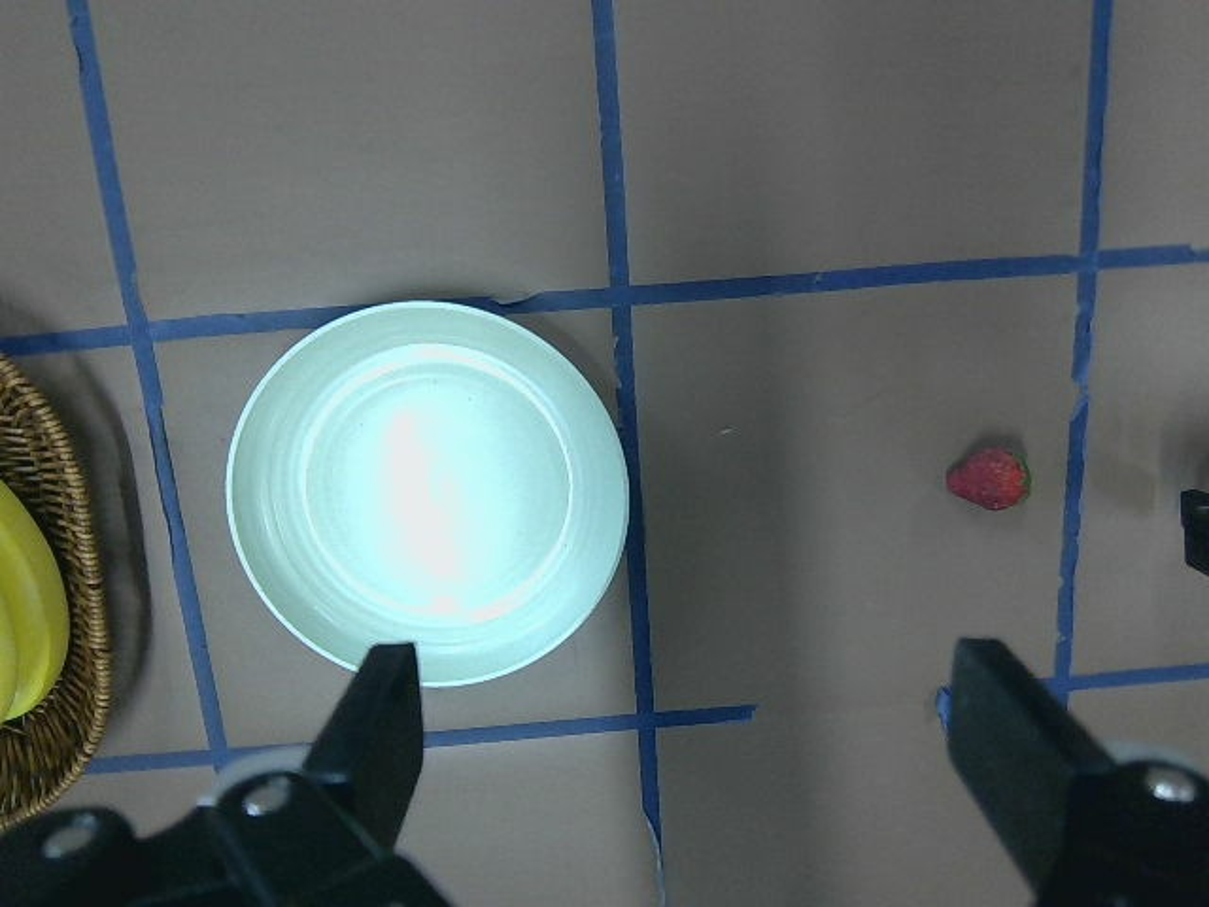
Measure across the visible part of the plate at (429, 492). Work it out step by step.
True size ≈ 19.8 cm
Edge pixels: (230, 447), (624, 536)
Size in pixels = √((624 − 230)² + (536 − 447)²) = 404 px
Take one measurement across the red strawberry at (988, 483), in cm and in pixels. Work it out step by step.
True size ≈ 3.1 cm
Edge pixels: (988, 448), (988, 509)
Size in pixels = 509 − 448 = 61 px
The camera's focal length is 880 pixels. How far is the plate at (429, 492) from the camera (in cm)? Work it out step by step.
Distance = focal length × true size ÷ size in pixels = 880 × 19.8 ÷ 404 = 43.1 cm
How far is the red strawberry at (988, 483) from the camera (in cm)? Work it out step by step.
Distance = focal length × true size ÷ size in pixels = 880 × 3.1 ÷ 61 = 44.7 cm
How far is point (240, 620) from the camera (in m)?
0.472
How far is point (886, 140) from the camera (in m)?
0.430
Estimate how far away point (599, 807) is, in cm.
51.0
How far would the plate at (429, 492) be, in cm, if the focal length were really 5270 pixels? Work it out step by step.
Distance = focal length × true size ÷ size in pixels = 5270 × 19.8 ÷ 404 = 258.3 cm
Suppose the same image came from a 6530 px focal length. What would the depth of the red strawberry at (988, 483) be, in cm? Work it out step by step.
Distance = focal length × true size ÷ size in pixels = 6530 × 3.1 ÷ 61 = 331.9 cm
